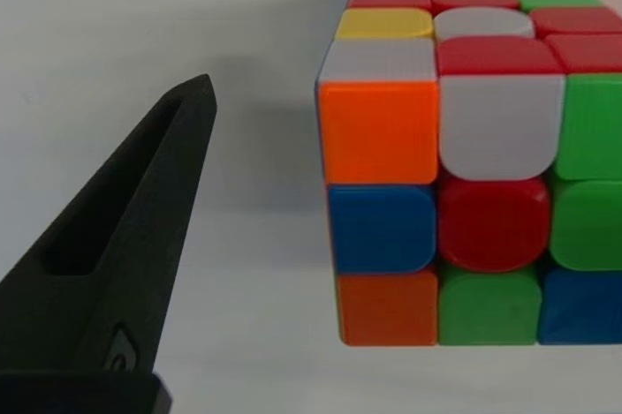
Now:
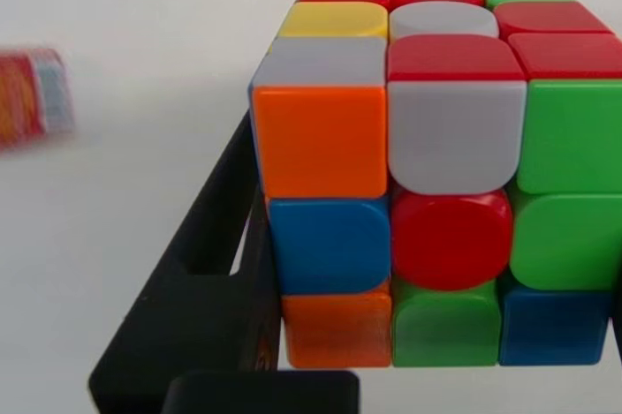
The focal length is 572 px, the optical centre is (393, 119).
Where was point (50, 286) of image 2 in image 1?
out of view
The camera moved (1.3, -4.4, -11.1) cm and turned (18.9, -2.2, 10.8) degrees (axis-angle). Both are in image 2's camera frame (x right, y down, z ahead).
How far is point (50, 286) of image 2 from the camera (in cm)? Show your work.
Same point in image 1: out of view, so can't triangulate
Estimated depth ≈ 25.2 cm
